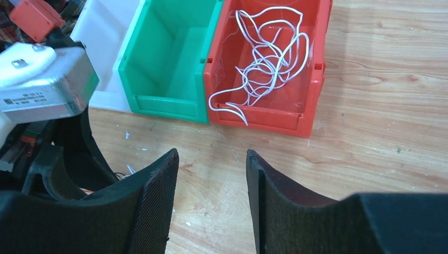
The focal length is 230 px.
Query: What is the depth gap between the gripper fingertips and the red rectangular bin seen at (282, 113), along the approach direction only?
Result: Approx. 3.4 inches.
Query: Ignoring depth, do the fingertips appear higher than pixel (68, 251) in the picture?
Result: Yes.
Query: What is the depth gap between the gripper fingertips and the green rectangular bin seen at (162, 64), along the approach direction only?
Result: Approx. 8.8 inches.
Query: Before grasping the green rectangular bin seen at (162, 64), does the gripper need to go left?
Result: Yes
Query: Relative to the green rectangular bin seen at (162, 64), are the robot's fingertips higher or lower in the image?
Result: The robot's fingertips are lower in the image.
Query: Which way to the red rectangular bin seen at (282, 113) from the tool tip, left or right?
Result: Right, no doubt.
